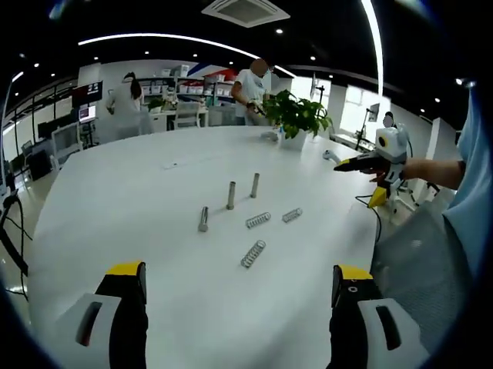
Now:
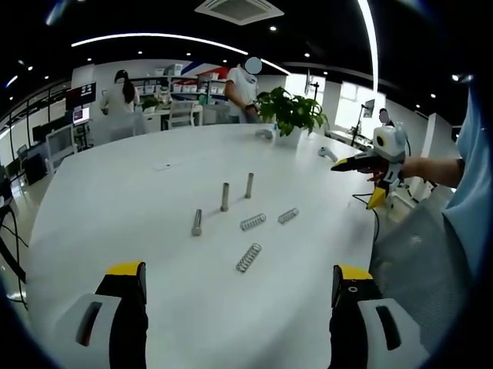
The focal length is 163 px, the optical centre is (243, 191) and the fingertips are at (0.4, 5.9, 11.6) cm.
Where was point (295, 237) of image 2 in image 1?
[298, 236]
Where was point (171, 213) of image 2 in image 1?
[177, 210]
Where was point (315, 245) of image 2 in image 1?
[318, 244]
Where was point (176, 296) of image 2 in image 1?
[180, 292]
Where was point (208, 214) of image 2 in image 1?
[214, 212]
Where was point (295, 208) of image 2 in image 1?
[299, 208]
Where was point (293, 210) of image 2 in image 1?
[297, 210]
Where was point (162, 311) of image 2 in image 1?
[162, 310]
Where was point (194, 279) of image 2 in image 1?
[198, 274]
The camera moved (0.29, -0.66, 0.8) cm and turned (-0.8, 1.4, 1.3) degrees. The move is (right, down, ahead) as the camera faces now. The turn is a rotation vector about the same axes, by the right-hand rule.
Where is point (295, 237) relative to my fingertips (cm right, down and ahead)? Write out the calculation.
Match in image 1: (298, 236)
Lens distortion: small
With the camera's turn undone = (298, 236) rotated by (0.8, -1.4, -1.3) degrees = (294, 232)
Shift in y = 232 − 237 = -5 px, too small to triangulate
Estimated depth ≈ 28.0 cm
Right of the camera ≈ 9.6 cm
Down from the camera ≈ 8.5 cm
From the fingertips = (right, down, depth) − fingertips = (9.6, 8.5, 28.0) − (0.4, 5.9, 11.6) = (9.2, 2.6, 16.4) cm
Would closing now pinch that exact spot? no
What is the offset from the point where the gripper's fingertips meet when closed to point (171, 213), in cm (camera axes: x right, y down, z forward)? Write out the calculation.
Match in image 1: (177, 210)
Lens distortion: small
With the camera's turn undone = (177, 210) rotated by (0.8, -1.4, -1.3) degrees = (173, 209)
Shift in y = 209 − 213 = -4 px, too small to triangulate
Estimated depth ≈ 29.7 cm
Right of the camera ≈ -14.2 cm
Down from the camera ≈ 4.3 cm
From the fingertips = (right, down, depth) − fingertips = (-14.2, 4.3, 29.7) − (0.4, 5.9, 11.6) = (-14.6, -1.6, 18.1) cm
Would closing now pinch that exact spot? no
